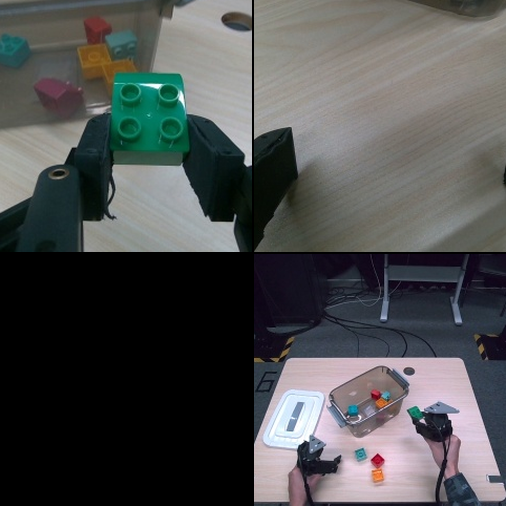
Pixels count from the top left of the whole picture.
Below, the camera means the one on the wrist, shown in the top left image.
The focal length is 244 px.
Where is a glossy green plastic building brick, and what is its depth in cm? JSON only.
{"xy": [148, 119], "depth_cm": 10.0}
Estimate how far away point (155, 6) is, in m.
0.138
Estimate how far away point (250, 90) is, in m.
0.266
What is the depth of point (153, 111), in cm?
10.2
